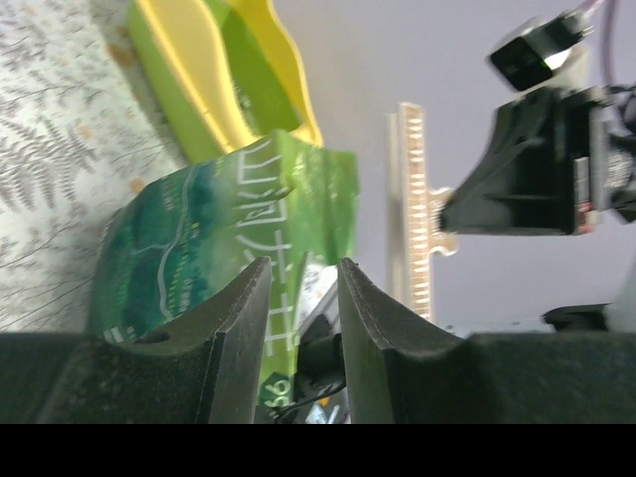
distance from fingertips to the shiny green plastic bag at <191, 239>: 17.8 centimetres
